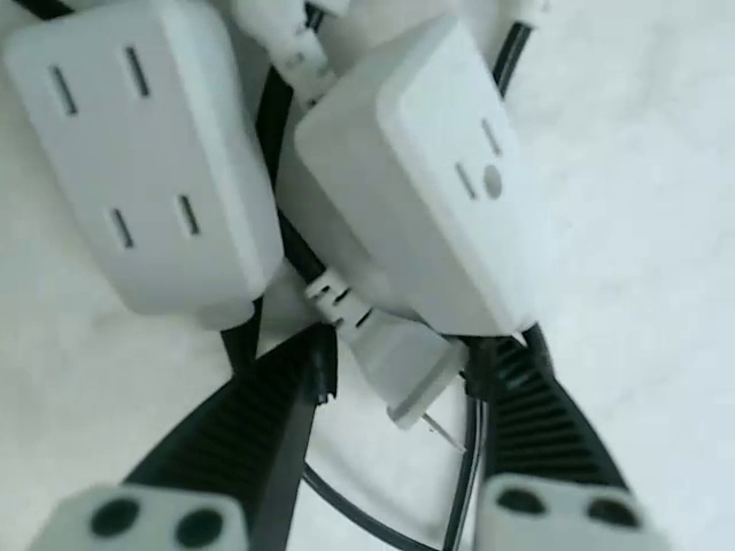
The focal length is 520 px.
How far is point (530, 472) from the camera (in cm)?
8.2
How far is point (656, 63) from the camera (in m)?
0.110
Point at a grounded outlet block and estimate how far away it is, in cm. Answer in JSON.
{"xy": [426, 173], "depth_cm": 7.6}
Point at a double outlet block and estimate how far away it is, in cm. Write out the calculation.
Location: (148, 161)
Opposite edges: (66, 195), (256, 140)
Size in pixels = sqrt((256 - 66)^2 + (195 - 140)^2) = 198 px
True size ≈ 3.1 cm
Distance = focal length * true size / size in pixels = 520 * 3.1 / 198 = 8.1 cm
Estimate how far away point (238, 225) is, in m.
0.085
